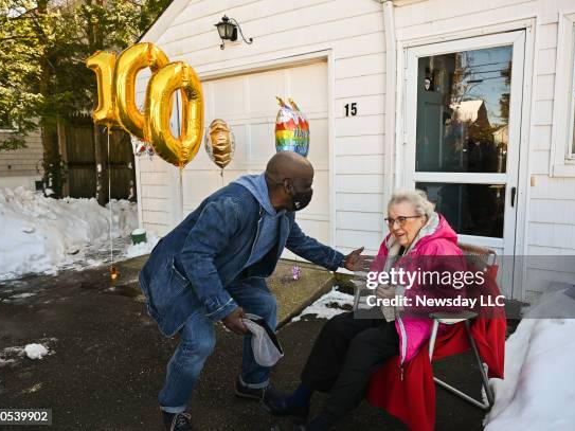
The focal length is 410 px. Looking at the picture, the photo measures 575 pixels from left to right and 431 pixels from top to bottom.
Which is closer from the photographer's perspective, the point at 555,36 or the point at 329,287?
the point at 555,36

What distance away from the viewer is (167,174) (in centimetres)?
668

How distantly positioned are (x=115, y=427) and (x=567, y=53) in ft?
14.3

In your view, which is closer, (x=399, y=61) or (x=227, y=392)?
(x=227, y=392)

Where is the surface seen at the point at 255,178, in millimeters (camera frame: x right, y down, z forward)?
(-174, -203, 2254)

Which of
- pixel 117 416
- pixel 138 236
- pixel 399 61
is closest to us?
pixel 117 416

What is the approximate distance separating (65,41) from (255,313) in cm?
855

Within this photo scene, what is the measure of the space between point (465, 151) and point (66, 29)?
833cm

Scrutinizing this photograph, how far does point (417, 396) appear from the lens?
1.97 meters

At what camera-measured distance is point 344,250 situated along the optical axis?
4.84m

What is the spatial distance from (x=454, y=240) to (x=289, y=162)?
39.1 inches

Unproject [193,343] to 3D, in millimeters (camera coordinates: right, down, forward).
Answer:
(-495, 674, 2166)

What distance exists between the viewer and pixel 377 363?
6.85ft

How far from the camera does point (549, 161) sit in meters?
3.53

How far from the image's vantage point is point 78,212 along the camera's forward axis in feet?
26.8

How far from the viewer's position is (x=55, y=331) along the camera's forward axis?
3.84m

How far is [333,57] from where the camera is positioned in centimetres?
463

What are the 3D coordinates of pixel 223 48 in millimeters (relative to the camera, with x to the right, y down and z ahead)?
(-857, -2260, 5557)

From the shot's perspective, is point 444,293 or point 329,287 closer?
point 444,293

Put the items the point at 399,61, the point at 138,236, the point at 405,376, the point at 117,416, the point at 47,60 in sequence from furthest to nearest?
the point at 47,60 → the point at 138,236 → the point at 399,61 → the point at 117,416 → the point at 405,376

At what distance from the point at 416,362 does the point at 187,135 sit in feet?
11.7

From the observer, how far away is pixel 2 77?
25.8 ft

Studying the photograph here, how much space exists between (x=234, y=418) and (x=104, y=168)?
30.4 feet
